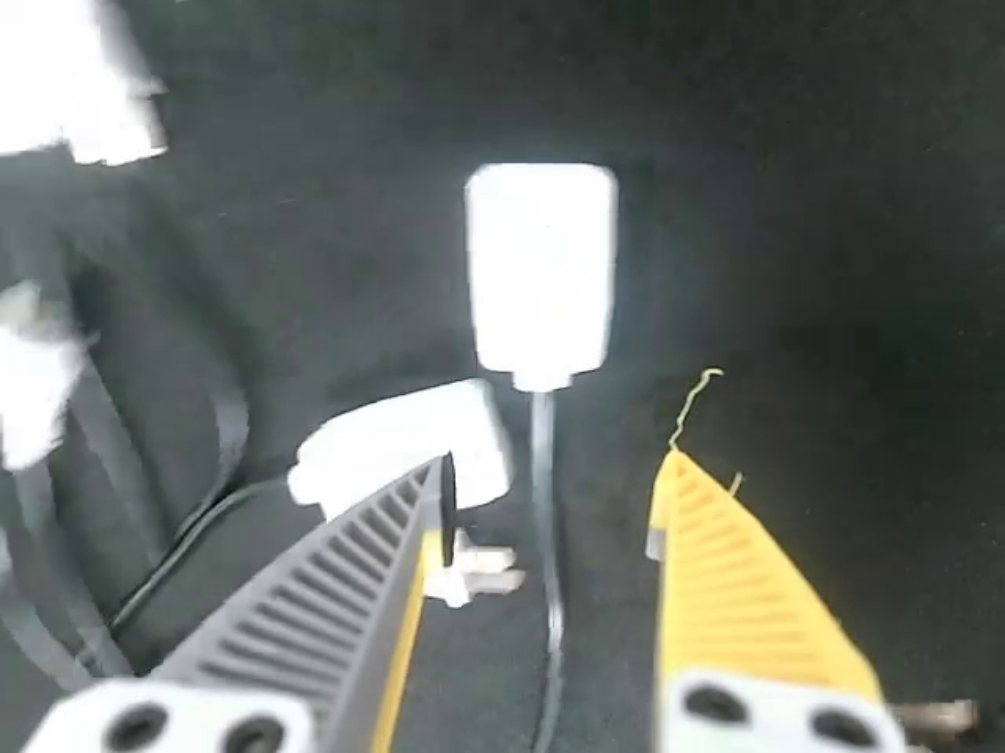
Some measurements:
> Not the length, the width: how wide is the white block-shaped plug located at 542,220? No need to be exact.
approximately 4 cm
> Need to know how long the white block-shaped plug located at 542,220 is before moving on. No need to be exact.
approximately 6 cm
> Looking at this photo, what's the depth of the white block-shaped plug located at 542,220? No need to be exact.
approximately 17 cm
